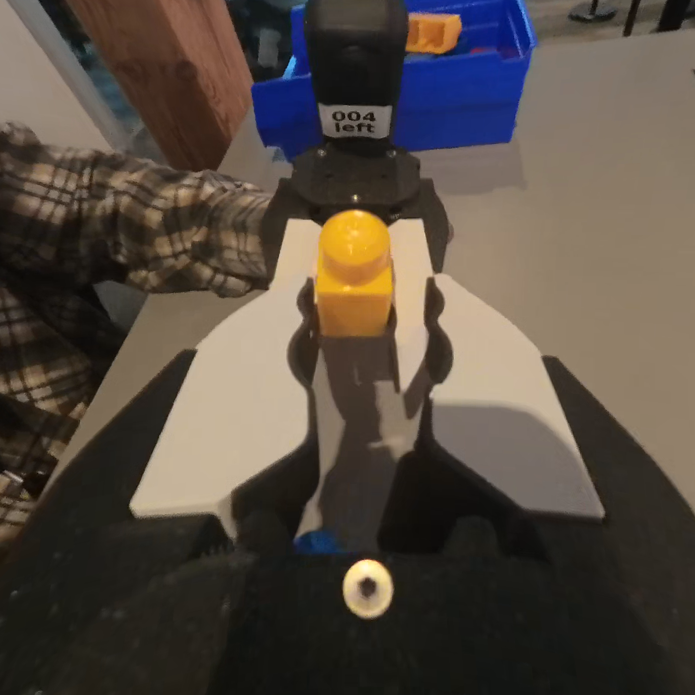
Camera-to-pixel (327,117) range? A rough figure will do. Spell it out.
Twenty-one centimetres.
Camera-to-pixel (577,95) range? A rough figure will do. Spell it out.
Forty-five centimetres.
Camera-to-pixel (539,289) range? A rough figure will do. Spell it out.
Thirty-two centimetres.
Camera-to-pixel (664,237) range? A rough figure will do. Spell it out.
Thirty-two centimetres.
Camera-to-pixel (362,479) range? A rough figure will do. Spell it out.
Twenty-seven centimetres.
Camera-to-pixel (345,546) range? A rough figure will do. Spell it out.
Twenty-five centimetres.
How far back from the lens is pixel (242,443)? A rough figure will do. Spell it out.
Seven centimetres.
